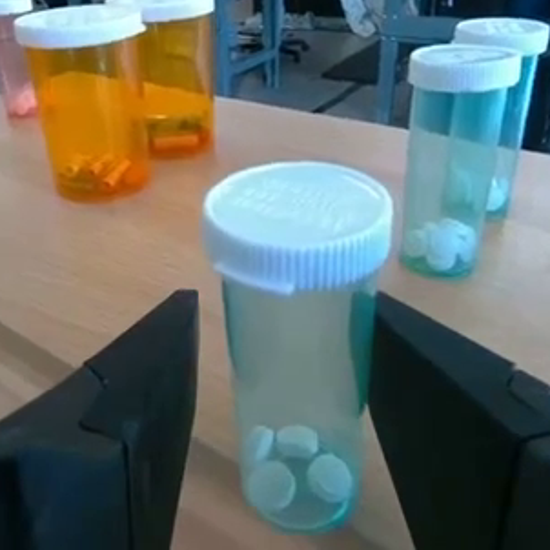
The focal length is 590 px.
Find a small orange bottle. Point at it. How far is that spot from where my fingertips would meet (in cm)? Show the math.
Where the fingertips would meet: at (283, 319), depth: about 10.9 cm
Small orange bottle: at (79, 39), depth: about 20.3 cm
Forward = object depth - fingertip depth = 20.3 - 10.9 = 9.4 cm
Right of the fingertips: about -6.1 cm
Down from the fingertips: about -8.0 cm
Total distance = sqrt(forward^2 + right^2 + down^2) = sqrt(9.4^2 + (-6.1)^2 + (-8.0)^2) = 13.8 cm
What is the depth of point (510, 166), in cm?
19.8
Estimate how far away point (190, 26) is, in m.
0.240
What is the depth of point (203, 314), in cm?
15.6
